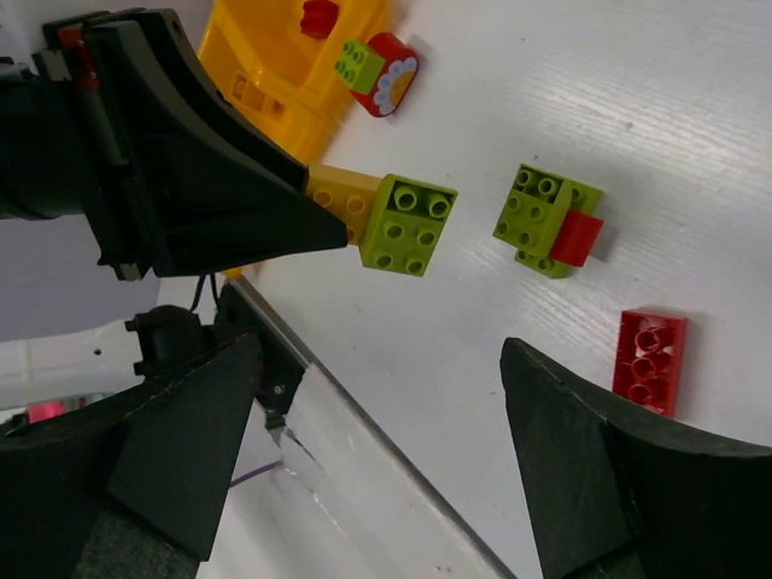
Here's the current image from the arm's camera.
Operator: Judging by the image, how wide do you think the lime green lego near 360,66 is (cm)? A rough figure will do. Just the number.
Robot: 3
